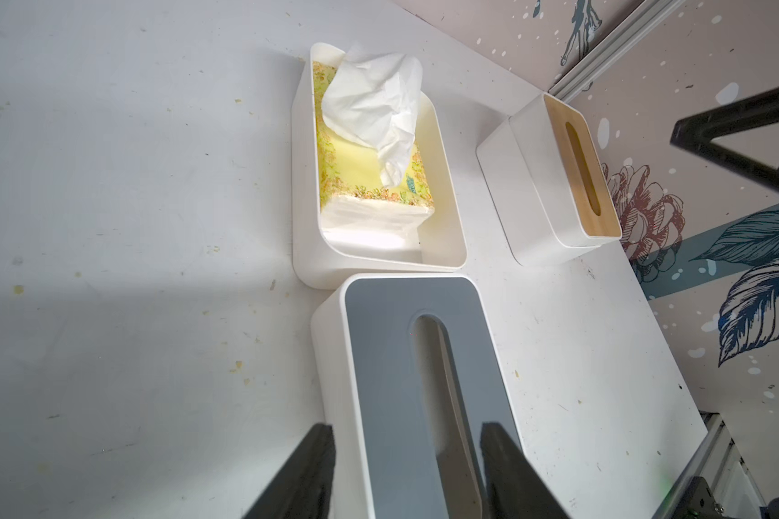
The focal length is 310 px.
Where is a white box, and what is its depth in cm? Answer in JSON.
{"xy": [538, 155], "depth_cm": 36.2}
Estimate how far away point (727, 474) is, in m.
0.50
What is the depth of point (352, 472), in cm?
15.4
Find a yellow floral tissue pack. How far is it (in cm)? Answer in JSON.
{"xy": [359, 205], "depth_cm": 22.2}
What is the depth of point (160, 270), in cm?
18.0
